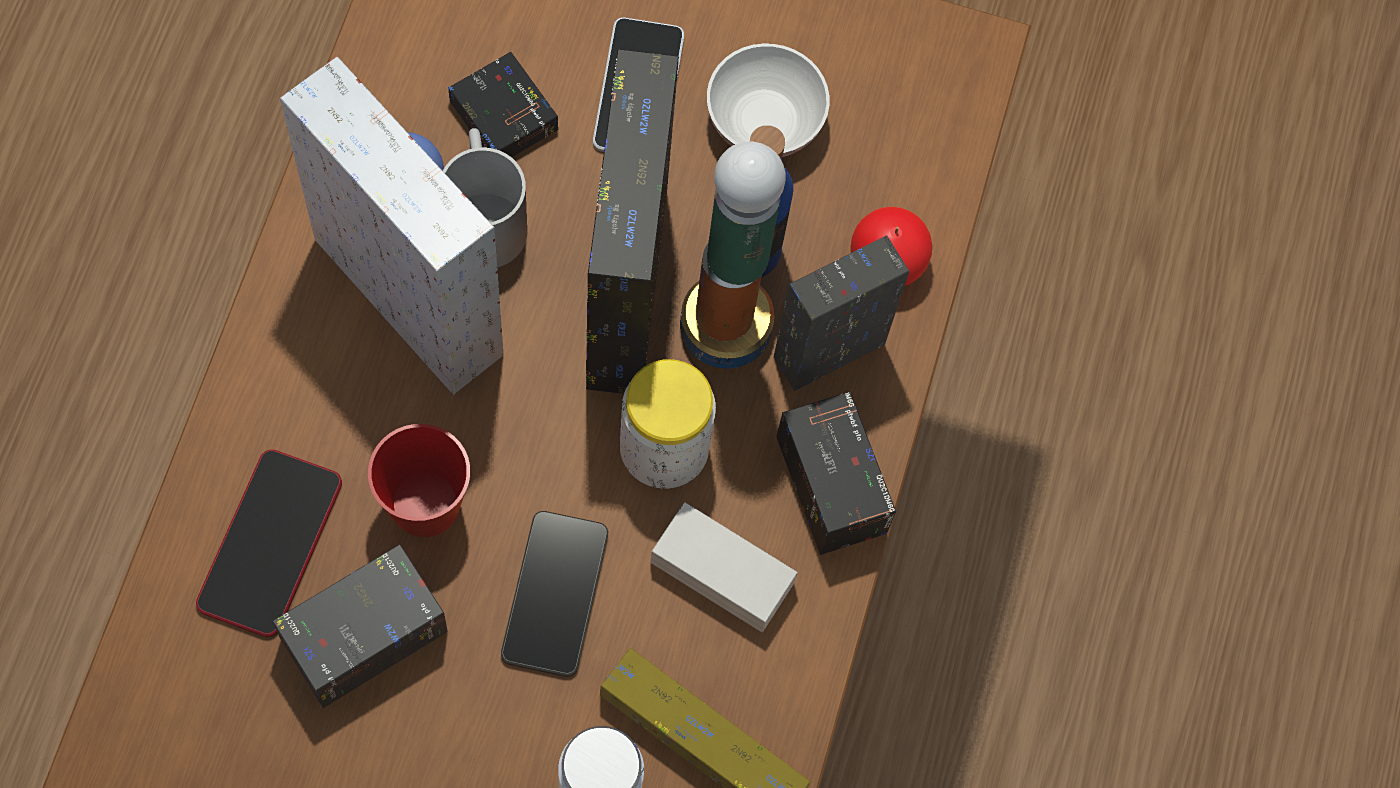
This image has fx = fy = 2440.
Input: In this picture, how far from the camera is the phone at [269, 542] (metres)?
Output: Looks like 2.15 m.
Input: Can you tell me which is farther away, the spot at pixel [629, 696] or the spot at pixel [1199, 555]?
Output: The spot at pixel [1199, 555], I'd say.
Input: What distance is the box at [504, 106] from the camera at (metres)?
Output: Estimated at 2.28 m.
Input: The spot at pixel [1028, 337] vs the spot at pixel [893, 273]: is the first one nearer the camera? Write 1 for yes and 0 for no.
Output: 0
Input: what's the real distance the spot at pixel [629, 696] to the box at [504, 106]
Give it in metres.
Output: My estimate is 0.58 m.
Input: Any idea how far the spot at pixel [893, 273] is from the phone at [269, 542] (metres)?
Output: roughly 0.60 m
